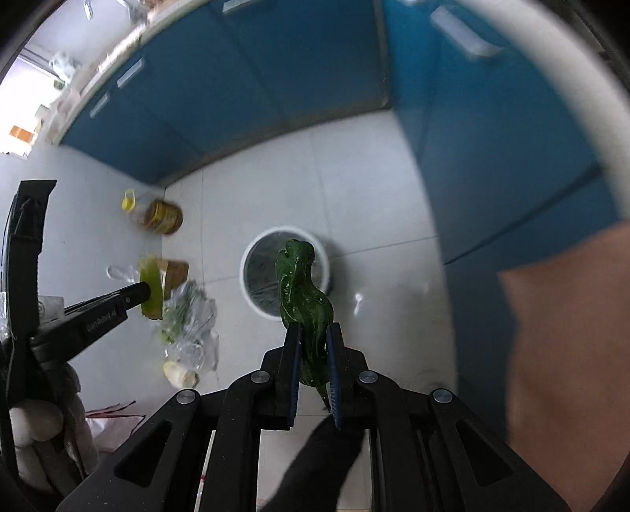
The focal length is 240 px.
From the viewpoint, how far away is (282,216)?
92.1 cm

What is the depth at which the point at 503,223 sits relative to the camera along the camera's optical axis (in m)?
0.269

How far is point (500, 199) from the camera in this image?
26.0 centimetres

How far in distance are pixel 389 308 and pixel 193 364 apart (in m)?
0.783

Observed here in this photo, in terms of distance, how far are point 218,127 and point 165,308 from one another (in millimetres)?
749

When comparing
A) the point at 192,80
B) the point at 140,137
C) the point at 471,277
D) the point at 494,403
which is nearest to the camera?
the point at 494,403

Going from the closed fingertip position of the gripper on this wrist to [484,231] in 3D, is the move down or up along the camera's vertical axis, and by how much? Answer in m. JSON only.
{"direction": "up", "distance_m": 0.096}

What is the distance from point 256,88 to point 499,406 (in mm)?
1074

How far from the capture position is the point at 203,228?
102.2cm

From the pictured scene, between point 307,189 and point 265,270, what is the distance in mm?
379

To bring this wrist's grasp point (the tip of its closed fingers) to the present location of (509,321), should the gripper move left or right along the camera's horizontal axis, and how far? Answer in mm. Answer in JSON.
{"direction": "right", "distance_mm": 303}

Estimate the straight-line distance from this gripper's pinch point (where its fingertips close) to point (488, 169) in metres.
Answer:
0.346

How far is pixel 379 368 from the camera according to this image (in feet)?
2.482

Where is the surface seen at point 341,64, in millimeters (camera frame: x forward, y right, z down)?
(584, 89, -655)

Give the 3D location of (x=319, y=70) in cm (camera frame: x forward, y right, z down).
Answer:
(60.9, 1.9, -64.2)

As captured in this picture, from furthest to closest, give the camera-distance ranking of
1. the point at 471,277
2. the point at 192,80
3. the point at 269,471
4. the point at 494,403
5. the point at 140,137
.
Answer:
the point at 269,471, the point at 140,137, the point at 192,80, the point at 471,277, the point at 494,403

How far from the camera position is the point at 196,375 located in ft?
3.063

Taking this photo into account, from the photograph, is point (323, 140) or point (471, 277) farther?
point (323, 140)

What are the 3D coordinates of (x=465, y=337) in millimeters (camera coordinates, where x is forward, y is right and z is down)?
(537, 403, 192)

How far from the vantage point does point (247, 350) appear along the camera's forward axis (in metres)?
0.890

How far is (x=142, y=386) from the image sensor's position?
29.83 inches

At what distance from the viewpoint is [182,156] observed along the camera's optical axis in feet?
3.007

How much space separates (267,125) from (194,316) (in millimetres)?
833

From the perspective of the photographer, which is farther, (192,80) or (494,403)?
(192,80)

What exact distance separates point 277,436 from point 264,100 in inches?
51.63

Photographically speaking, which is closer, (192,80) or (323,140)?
(192,80)

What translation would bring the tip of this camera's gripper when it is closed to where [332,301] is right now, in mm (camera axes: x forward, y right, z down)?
(700, 62, 86)
